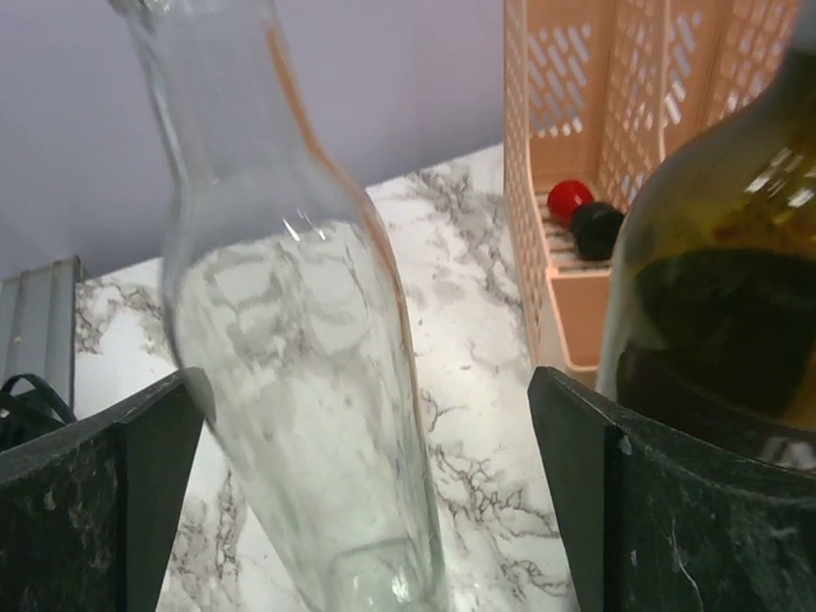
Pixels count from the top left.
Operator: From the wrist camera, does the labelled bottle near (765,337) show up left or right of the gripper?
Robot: right
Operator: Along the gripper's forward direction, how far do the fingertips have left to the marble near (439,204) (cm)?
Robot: Something like 32.8 centimetres.
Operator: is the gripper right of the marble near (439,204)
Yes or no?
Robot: no
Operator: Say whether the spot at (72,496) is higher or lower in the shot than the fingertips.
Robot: The spot at (72,496) is lower in the shot.
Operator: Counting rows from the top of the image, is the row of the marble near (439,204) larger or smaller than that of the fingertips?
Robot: The row number is smaller for the marble near (439,204).
